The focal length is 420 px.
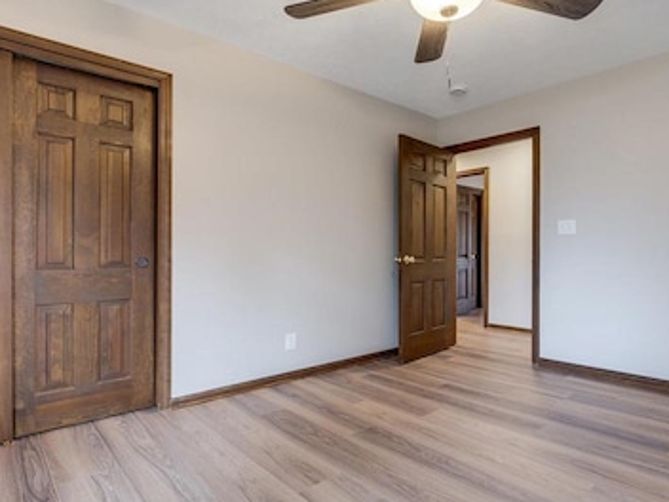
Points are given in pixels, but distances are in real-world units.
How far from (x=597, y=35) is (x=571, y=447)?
8.47 ft

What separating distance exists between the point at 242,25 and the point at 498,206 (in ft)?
13.6

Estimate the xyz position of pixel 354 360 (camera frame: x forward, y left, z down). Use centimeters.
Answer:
(375, -21, 99)

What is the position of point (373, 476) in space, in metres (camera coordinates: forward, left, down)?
(1.87, -0.19, 1.02)

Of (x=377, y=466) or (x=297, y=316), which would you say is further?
(x=297, y=316)

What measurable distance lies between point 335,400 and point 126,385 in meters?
1.31

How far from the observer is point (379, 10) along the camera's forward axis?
2488 millimetres

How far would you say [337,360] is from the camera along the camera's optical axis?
3623mm

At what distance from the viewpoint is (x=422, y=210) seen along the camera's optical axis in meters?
4.00

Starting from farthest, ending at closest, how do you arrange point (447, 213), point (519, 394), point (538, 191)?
1. point (447, 213)
2. point (538, 191)
3. point (519, 394)

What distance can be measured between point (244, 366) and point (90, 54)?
2.15m

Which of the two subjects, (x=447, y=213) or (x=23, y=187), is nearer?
(x=23, y=187)

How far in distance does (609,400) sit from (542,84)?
259cm

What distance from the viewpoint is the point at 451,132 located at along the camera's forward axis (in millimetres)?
4397

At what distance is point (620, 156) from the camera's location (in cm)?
314

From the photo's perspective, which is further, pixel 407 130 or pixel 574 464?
pixel 407 130

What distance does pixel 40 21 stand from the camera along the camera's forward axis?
7.69 ft

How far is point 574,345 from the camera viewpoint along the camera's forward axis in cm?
338

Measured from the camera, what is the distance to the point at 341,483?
181cm

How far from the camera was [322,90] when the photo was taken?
3.51m

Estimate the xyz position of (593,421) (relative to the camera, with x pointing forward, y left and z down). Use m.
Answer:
(2.39, -1.58, 1.03)

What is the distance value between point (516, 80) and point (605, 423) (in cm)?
268

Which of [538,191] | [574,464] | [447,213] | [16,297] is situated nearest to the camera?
[574,464]
